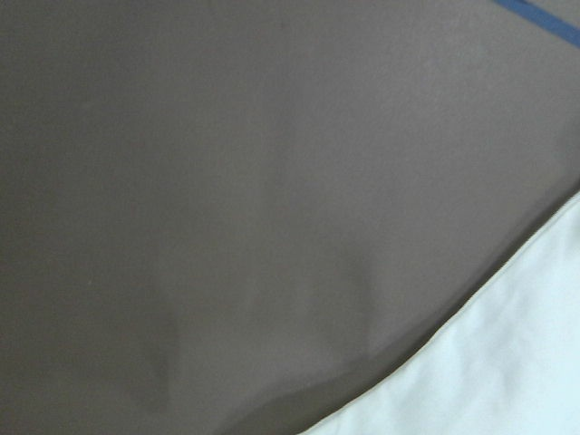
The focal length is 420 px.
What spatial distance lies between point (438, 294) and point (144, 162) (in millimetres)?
144

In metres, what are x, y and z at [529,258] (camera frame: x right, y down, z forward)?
(0.115, 0.019, 0.202)

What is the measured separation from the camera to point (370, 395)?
0.186m

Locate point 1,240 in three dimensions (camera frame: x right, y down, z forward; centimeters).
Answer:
(-11.3, 0.8, 16.4)

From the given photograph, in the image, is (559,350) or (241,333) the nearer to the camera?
(241,333)

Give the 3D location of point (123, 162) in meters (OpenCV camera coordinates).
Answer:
(-0.069, -0.024, 0.174)

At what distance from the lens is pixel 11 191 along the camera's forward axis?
0.166 meters

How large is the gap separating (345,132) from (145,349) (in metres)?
0.127

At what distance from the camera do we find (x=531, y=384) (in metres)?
0.200

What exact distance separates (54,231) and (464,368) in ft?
0.619

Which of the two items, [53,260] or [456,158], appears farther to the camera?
[456,158]

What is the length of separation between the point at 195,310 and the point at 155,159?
65 millimetres

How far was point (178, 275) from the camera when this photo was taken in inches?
6.93

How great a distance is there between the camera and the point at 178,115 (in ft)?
0.589

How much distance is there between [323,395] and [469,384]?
0.070 m

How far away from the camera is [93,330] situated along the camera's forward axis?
0.169m

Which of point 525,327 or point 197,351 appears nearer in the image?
point 197,351

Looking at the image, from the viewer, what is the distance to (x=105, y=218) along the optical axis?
0.564 feet

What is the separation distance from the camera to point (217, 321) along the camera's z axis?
0.584ft

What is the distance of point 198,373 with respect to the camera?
17.5cm
